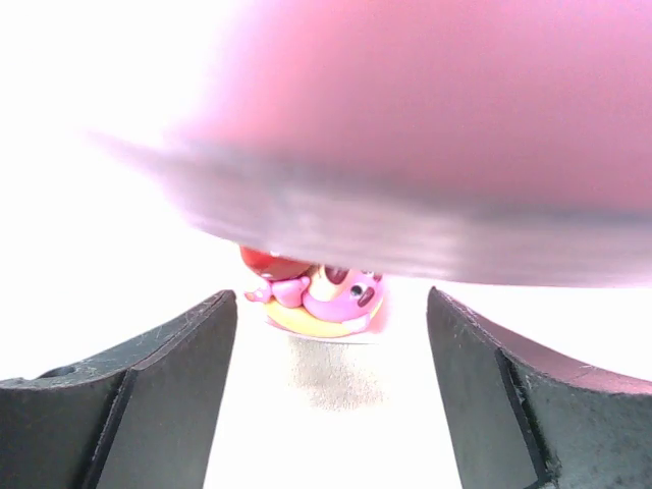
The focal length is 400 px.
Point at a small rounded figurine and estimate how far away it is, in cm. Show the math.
Pixel: (327, 303)
Endpoints: (258, 288), (378, 312)
Apparent size = √((378 - 258)² + (312 - 288)²) = 122 px
Actual size ≈ 4.7 cm
Distance from the camera = focal length × actual size / apparent size = 400 × 4.7 / 122 = 15.4 cm
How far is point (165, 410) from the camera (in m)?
0.09
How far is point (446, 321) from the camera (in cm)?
12.4
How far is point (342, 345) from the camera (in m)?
0.20
